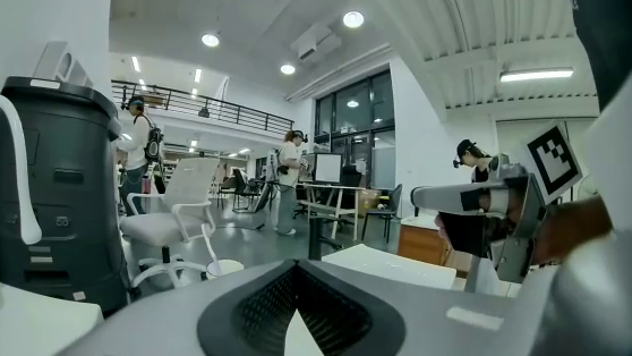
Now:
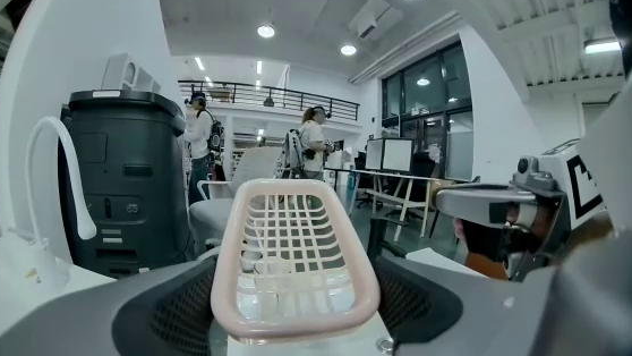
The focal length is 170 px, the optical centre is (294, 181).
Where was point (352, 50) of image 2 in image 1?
[291, 70]
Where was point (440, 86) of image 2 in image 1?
[367, 108]
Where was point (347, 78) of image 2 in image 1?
[283, 96]
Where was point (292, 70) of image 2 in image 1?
[231, 83]
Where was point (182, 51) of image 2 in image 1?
[121, 48]
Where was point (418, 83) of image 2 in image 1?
[348, 104]
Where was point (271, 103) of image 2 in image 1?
[206, 114]
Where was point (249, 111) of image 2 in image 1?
[183, 121]
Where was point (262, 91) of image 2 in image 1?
[198, 100]
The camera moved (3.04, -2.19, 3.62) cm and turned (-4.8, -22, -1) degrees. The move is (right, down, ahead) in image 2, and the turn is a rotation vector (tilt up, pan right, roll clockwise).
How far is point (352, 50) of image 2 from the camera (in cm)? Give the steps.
In image 1: (291, 70)
Lens distortion: too large to triangulate
Estimated depth ≈ 459.7 cm
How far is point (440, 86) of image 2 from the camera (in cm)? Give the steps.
In image 1: (367, 108)
Lens distortion: too large to triangulate
Estimated depth ≈ 347.4 cm
